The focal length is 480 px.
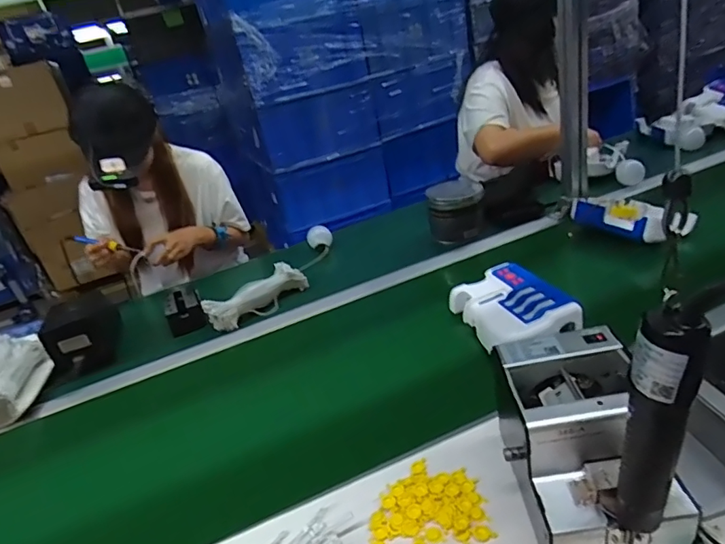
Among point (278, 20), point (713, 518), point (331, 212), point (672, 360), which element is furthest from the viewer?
point (331, 212)

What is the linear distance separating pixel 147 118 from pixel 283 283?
48.1 centimetres

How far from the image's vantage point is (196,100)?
2.654 m

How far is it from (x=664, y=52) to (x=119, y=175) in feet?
6.821

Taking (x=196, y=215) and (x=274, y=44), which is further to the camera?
(x=274, y=44)

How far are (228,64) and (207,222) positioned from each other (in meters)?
1.042

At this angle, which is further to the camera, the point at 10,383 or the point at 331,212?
the point at 331,212

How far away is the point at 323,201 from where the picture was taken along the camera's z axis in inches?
85.31

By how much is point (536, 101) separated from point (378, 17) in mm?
843

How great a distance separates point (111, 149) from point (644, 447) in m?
1.083

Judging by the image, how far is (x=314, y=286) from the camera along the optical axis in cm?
118.9

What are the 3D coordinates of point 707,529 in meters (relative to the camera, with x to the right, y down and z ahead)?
(0.329, 0.245, 0.462)

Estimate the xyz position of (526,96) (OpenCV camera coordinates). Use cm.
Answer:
(46.0, -49.1, 135.3)

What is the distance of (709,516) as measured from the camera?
0.472 meters

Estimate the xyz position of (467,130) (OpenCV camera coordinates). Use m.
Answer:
(0.284, -0.384, 1.312)

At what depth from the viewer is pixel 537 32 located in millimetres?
1188

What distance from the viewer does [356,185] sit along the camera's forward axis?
2.117m

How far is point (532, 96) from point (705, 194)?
25.53 inches

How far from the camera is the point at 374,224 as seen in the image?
3.748ft

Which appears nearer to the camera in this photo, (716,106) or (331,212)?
(716,106)

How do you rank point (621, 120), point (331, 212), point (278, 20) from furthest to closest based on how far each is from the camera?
point (331, 212), point (278, 20), point (621, 120)

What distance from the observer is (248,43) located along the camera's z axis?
1.725 meters

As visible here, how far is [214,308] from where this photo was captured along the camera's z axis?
36.79 inches
